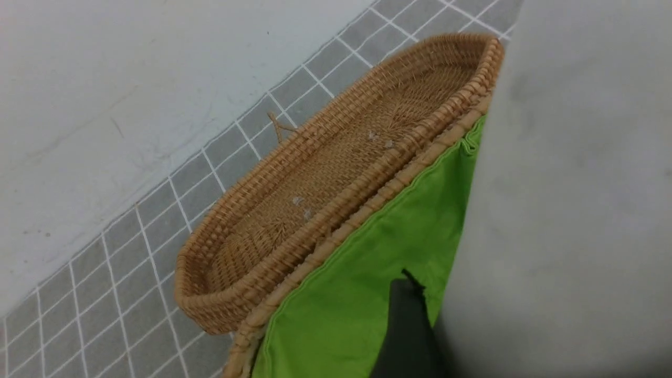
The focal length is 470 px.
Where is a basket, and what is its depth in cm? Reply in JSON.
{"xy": [311, 184], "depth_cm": 38.7}
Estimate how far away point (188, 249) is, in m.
0.381
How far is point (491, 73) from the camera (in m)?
0.289
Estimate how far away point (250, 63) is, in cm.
50.2
